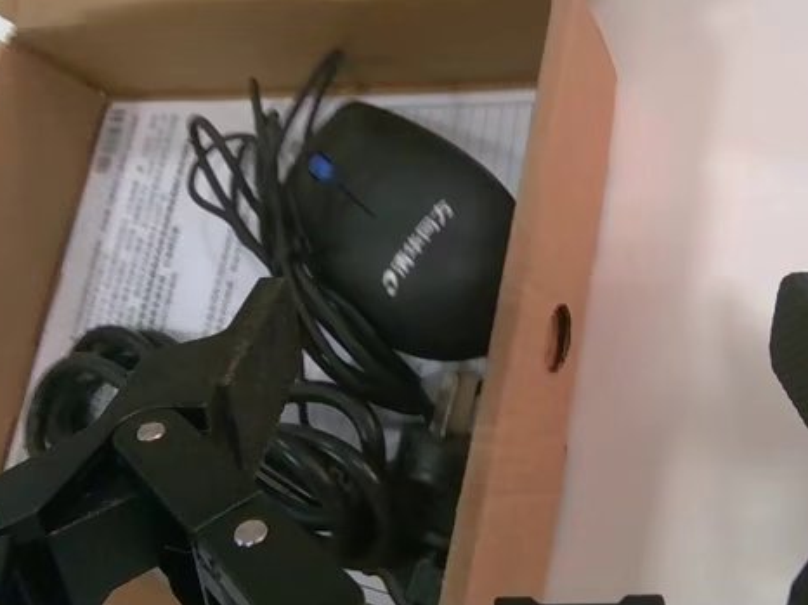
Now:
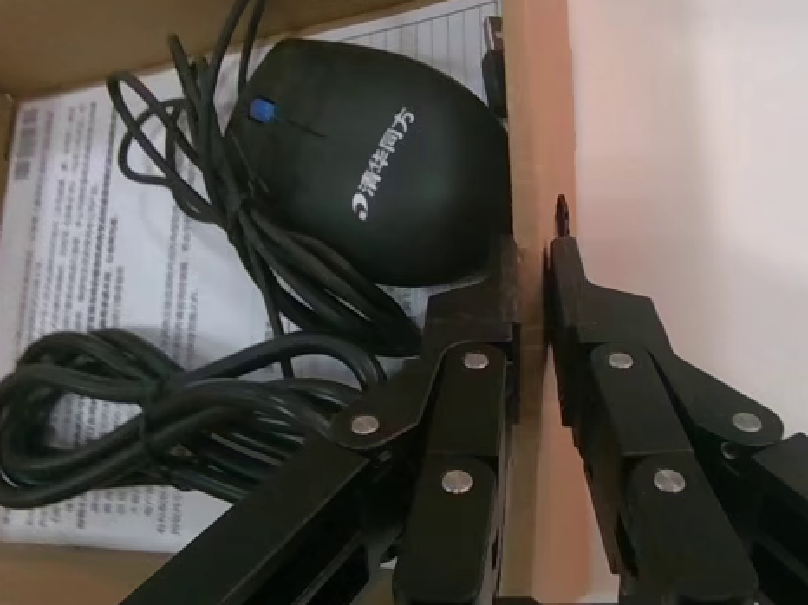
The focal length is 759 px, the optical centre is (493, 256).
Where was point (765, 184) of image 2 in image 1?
hidden
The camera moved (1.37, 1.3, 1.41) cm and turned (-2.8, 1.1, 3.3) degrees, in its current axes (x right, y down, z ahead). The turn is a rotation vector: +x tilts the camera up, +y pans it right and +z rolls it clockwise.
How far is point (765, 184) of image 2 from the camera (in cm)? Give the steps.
In image 1: hidden, so can't triangulate
Depth ~ 17.9 cm
